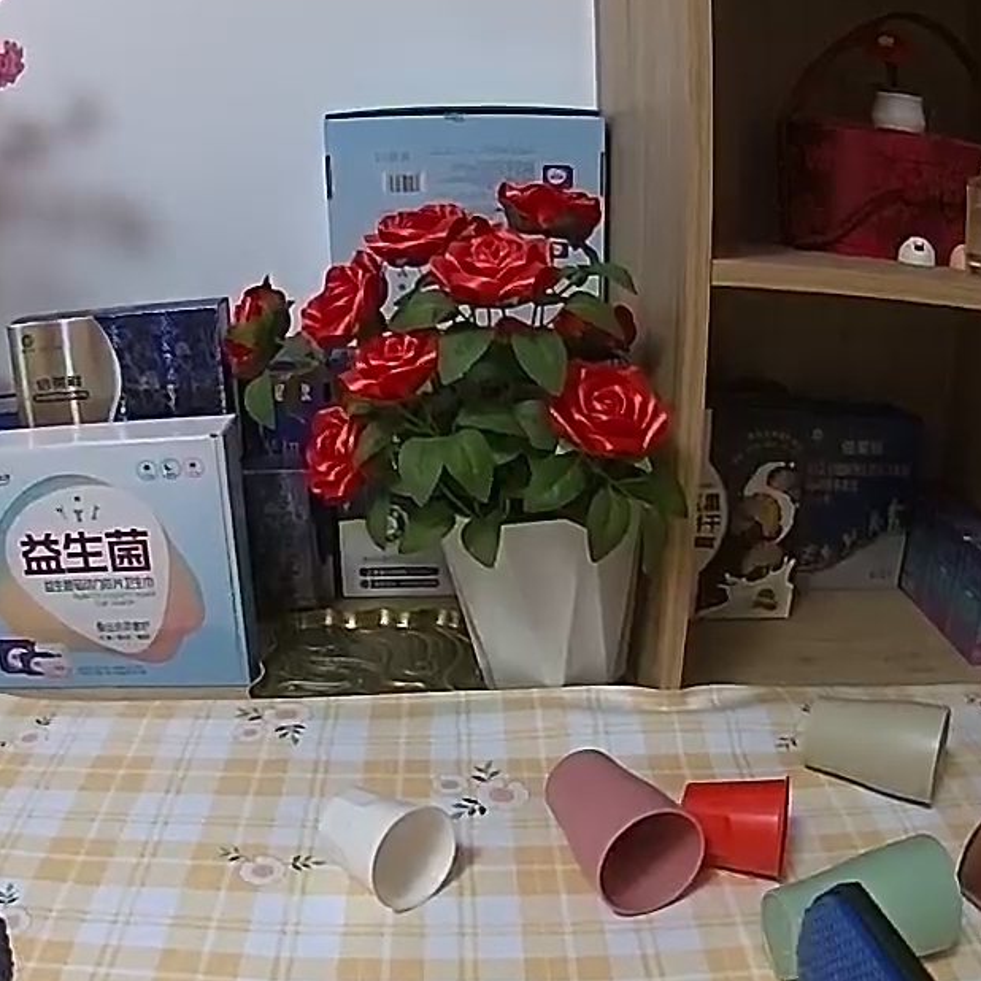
Project the centers of the white cup seen at (400, 846) and the green cup seen at (911, 881) onto the image's horizontal axis. Which end of the resulting interval, left or right, comes from the white cup seen at (400, 846)?
Options: right | left
left
If the pink cup seen at (638, 846) and the white cup seen at (400, 846) got mixed up and traded places, where would the white cup seen at (400, 846) sit relative to the pink cup seen at (638, 846) afterward, left or right?
Options: left | right
right
Suppose the red cup seen at (743, 818) gets packed so it sits right over the green cup seen at (911, 881). In the photo, does the red cup seen at (743, 818) move right or left?
Options: right | left
right
Suppose a half-photo thumbnail must exclude the pink cup seen at (638, 846). Which half, left or right, should it show?
Options: right | left
left
